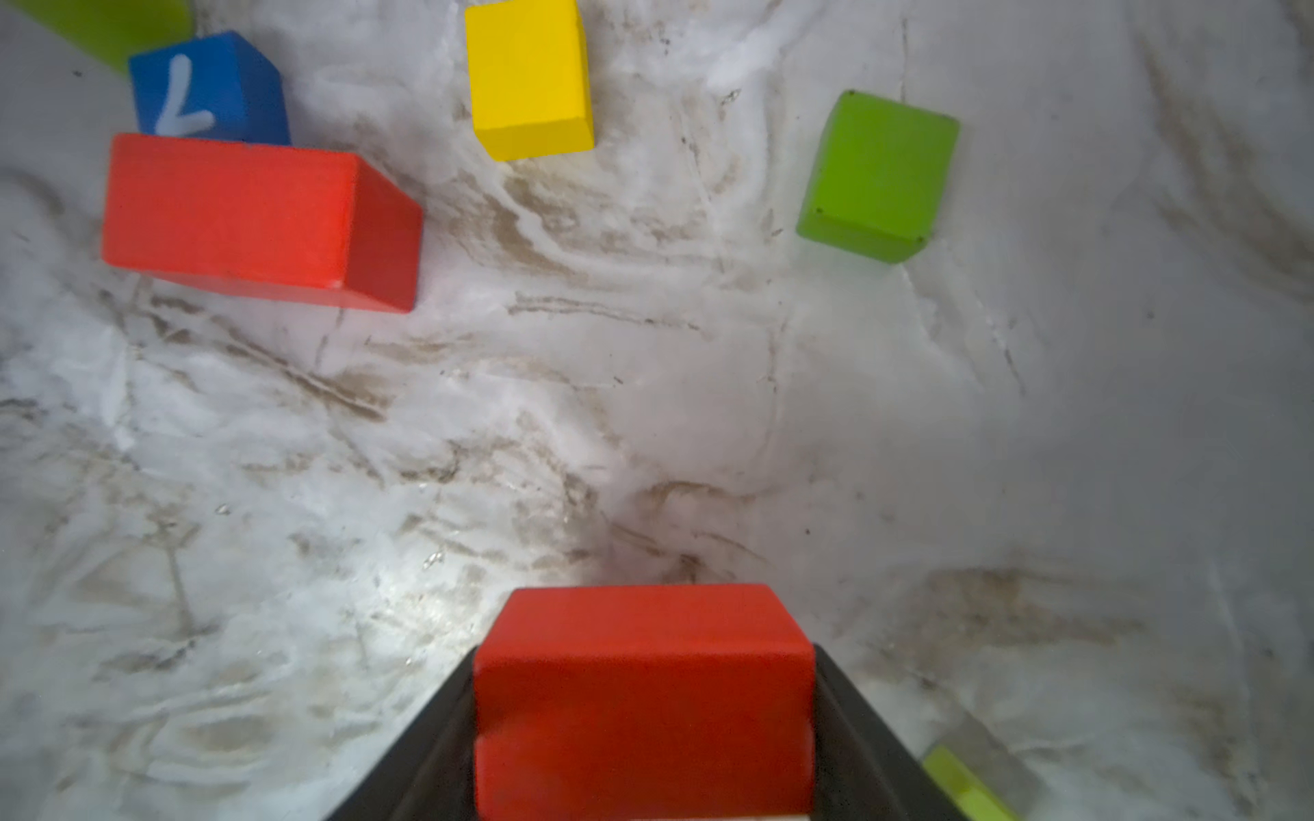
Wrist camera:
Is the pixel column number of the blue cube at column 207, row 87 lower than that of the image's centre column?
=> Yes.
In which direction, leftward or rightward from the camera, would a sideways sweep of the green brick at column 887, row 144 bring it into contact with the blue cube at column 207, row 87?
=> Leftward.
Does the right side of the frame lie nearer to the green brick at column 887, row 144 than the left side does?
=> Yes.
